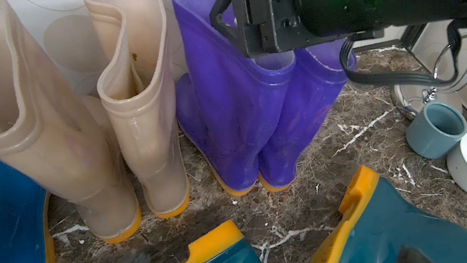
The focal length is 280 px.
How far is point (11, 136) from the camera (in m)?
0.166
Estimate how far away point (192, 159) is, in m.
0.467
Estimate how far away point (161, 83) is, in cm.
21.4
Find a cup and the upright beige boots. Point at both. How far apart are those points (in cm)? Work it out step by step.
Cup: pixel (435, 130), depth ≈ 47.1 cm
Upright beige boots: pixel (40, 115), depth ≈ 18.8 cm
Gap in the image plane ≈ 43.5 cm
Depth gap = 47.1 - 18.8 = 28.3 cm
Distance = √(gap in the image plane² + depth gap²) = √(43.5² + 28.3²) = 51.9 cm
